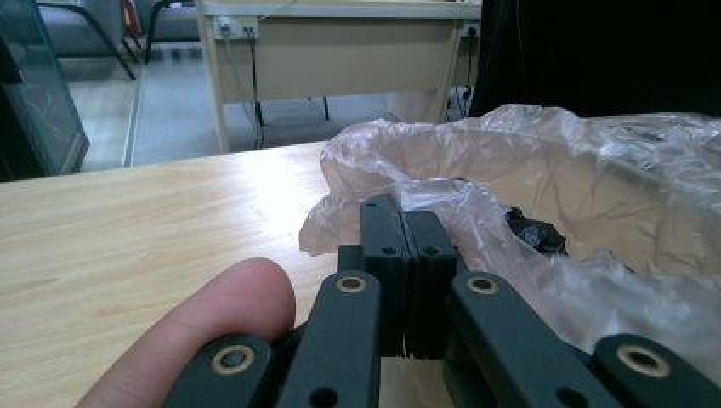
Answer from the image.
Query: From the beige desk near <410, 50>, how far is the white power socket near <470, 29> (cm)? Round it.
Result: 33 cm.
